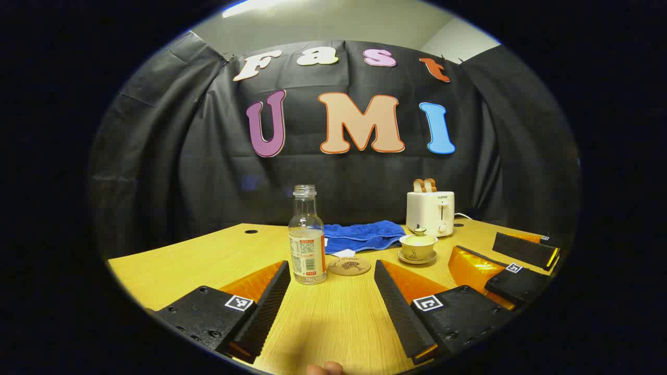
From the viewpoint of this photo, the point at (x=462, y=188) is 24 inches away.
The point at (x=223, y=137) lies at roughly 26 inches from the camera.
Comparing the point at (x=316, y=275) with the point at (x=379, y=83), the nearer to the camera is the point at (x=316, y=275).
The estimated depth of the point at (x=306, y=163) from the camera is 26 inches.
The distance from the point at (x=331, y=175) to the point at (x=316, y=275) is 19 inches.
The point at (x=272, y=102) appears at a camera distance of 25 inches.
